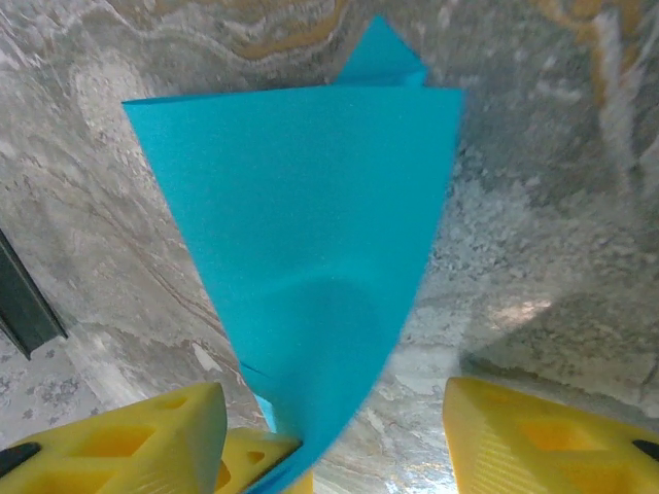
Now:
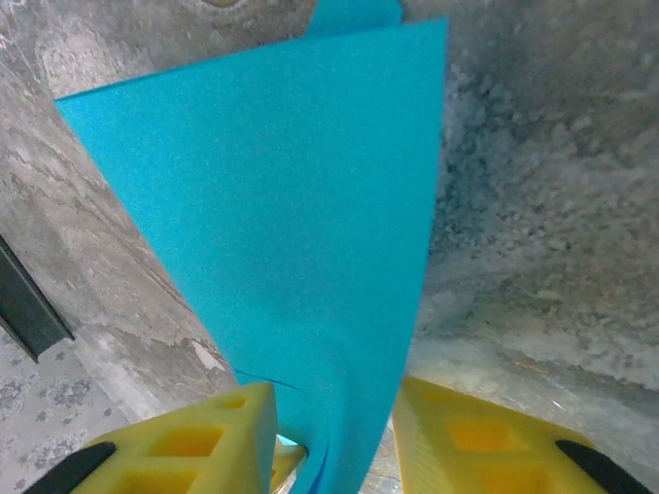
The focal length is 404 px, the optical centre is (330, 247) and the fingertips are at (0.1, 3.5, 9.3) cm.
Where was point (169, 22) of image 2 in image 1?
[201, 65]
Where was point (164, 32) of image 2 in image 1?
[196, 72]
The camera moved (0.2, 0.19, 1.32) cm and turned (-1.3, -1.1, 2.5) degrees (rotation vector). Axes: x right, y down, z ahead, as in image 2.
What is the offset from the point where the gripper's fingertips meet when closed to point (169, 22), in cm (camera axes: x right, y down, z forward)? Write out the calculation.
In image 1: (201, 65)
Lens distortion: small
Corrected for the turn = (201, 65) rotated by (1.3, 1.1, -2.5) degrees = (200, 61)
Shift in y = 61 - 22 = 39 px
Pixels from centre = 61 - 247 = -186 px
Depth = (focal length * move down - pixels from centre * move ahead) / shift = (404 * 0.19 - (-186) * 1.32) / 39 = (76.76 - (-245.52)) / 39 = 322.28 / 39 = 8.3 cm
Right of the camera = (x - centre x) * depth / focal length = (169 - 330) * 8.3 / 404 = -3.3 cm
Down from the camera = (y - centre y) * depth / focal length = (22 - 247) * 8.3 / 404 = -4.6 cm
From the fingertips = (right, down, depth) - fingertips = (-3.3, -4.6, 8.3) - (0.1, 3.5, 9.3) = (-3.4, -8.1, -1.0) cm
Between the fingers? no
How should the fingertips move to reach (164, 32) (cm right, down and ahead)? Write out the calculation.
In image 1: (196, 72)
Lens distortion: small
Corrected for the turn = (196, 72) rotated by (1.3, 1.1, -2.5) degrees = (196, 68)
Shift in y = 68 - 32 = 36 px
Pixels from centre = 68 - 247 = -179 px
Depth = (focal length * move down - pixels from centre * move ahead) / shift = (404 * 0.19 - (-179) * 1.32) / 36 = (76.76 - (-236.28)) / 36 = 313.04 / 36 = 8.7 cm
Right of the camera = (x - centre x) * depth / focal length = (164 - 330) * 8.7 / 404 = -3.6 cm
Down from the camera = (y - centre y) * depth / focal length = (32 - 247) * 8.7 / 404 = -4.6 cm
From the fingertips = (right, down, depth) - fingertips = (-3.6, -4.6, 8.7) - (0.1, 3.5, 9.3) = (-3.7, -8.1, -0.6) cm
Between the fingers? no
